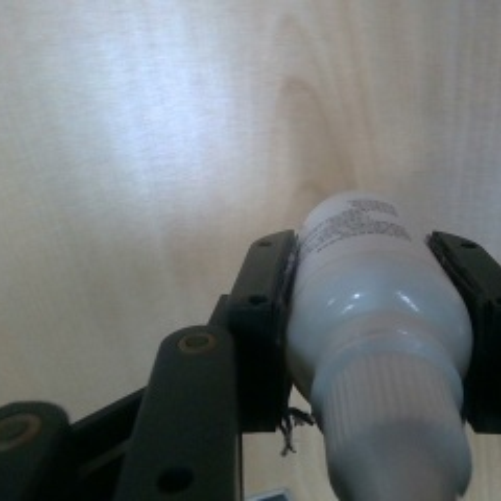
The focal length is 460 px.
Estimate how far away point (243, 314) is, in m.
0.08
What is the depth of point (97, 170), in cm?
13.2
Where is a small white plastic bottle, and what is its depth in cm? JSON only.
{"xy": [380, 324], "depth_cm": 7.0}
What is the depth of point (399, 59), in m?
0.12
